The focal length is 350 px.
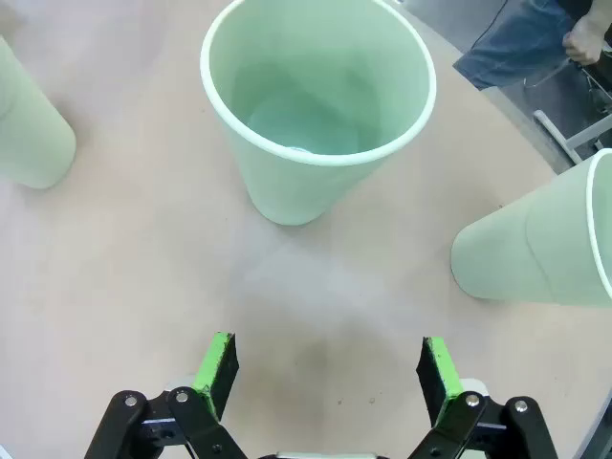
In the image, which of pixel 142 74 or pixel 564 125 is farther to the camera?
pixel 564 125

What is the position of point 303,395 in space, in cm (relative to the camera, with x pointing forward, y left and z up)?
(23.6, -0.5, -11.4)

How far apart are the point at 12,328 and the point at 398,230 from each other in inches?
14.23

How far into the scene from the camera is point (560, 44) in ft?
2.059

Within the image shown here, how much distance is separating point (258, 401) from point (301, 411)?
0.032 m

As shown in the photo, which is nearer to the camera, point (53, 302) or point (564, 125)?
point (53, 302)

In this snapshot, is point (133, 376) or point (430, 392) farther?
point (133, 376)

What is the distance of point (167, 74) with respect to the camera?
28.0 centimetres

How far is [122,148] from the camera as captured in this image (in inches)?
10.62

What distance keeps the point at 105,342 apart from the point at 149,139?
173 mm

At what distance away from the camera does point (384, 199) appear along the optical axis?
0.839 feet

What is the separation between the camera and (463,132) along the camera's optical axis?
26.3 centimetres

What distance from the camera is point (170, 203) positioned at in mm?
261

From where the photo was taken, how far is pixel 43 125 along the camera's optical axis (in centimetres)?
19.0

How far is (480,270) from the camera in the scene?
8.08 inches

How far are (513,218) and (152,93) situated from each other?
297mm

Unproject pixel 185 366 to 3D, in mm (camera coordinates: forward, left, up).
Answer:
(241, 83, -96)

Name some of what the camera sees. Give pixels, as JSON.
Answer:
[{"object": "open-mouthed cup", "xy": [316, 106]}]
